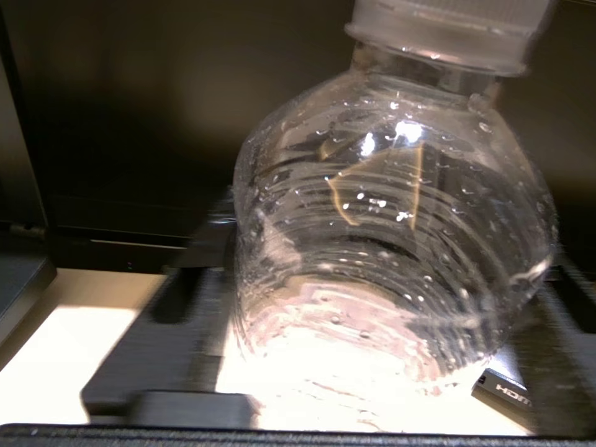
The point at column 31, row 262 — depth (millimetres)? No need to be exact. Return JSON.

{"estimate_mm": 223}

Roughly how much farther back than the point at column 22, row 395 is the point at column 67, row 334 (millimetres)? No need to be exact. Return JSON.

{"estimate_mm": 30}

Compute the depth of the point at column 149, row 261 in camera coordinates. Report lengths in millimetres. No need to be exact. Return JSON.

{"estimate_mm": 258}

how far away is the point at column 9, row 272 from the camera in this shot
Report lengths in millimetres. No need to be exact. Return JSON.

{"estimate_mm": 215}

